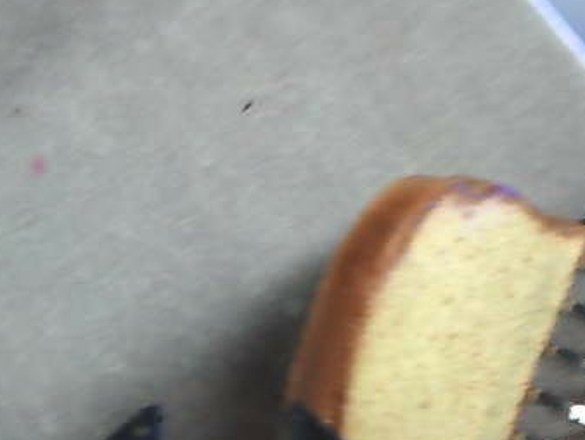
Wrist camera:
In the actual world, the point at x=18, y=134 is how far from the point at x=419, y=439?
A: 598 millimetres
B: 426 millimetres
C: 304 millimetres

C

Of the two, the point at x=18, y=134 and the point at x=419, y=439, which one is farther back?
A: the point at x=419, y=439
B: the point at x=18, y=134

B

Need depth of the point at x=47, y=321 from the camera.
A: 426 millimetres
B: 788 millimetres

A

Based on this photo, what's the distance between the point at x=80, y=189 and the point at x=186, y=187?
A: 35 millimetres
B: 67 millimetres

B

Report the depth value at the point at x=80, y=189.
A: 760 millimetres
B: 428 millimetres

B

Work out how far the point at x=186, y=187 is from the camera's viewpoint.
A: 574 millimetres
B: 403 millimetres

B

How far is the point at x=239, y=196 from where the picture was taken?
A: 391 millimetres
B: 238 millimetres

A

please estimate depth for the point at x=215, y=96
A: 589 millimetres
B: 403 millimetres
C: 860 millimetres
D: 276 millimetres

B

